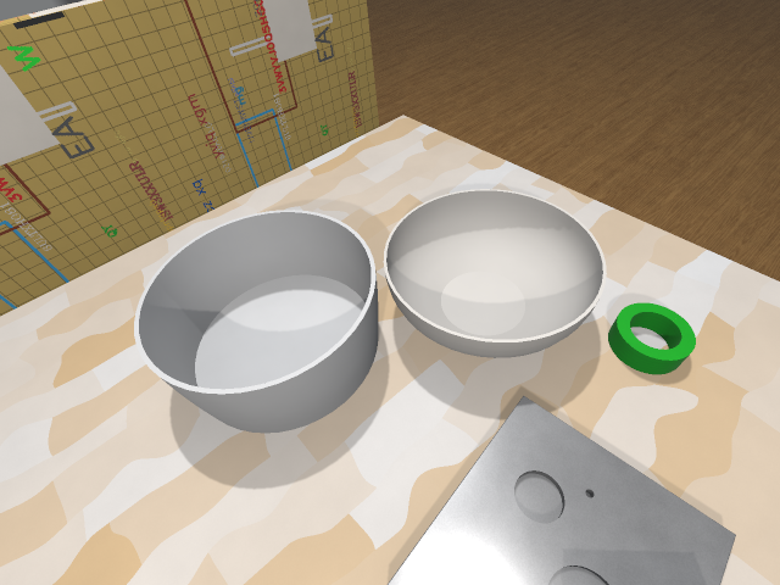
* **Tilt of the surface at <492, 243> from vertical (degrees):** 51
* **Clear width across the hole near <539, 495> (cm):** 2.7
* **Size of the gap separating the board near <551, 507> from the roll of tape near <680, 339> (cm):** 7.1
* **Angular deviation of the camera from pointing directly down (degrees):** 41
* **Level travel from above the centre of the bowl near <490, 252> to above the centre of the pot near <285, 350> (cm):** 16.2
